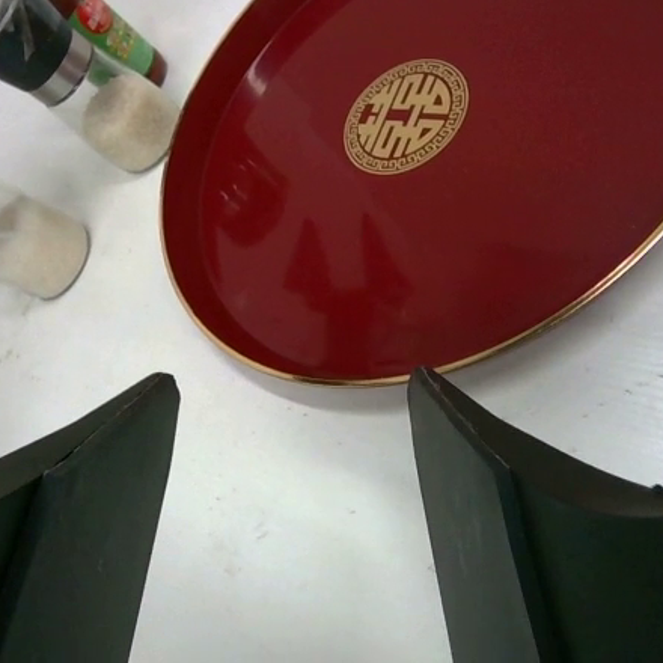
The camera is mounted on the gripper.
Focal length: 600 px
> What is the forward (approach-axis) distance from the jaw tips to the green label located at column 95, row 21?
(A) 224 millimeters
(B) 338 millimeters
(B) 338 millimeters
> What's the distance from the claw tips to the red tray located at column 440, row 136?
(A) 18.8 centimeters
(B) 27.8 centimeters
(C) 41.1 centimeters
(A) 18.8 centimeters
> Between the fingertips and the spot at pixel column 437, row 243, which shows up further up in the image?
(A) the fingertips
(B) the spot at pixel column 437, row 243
(B) the spot at pixel column 437, row 243
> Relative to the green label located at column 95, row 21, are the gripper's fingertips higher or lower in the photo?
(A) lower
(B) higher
(A) lower
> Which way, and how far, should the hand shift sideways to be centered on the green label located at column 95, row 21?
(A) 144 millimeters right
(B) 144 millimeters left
(B) 144 millimeters left
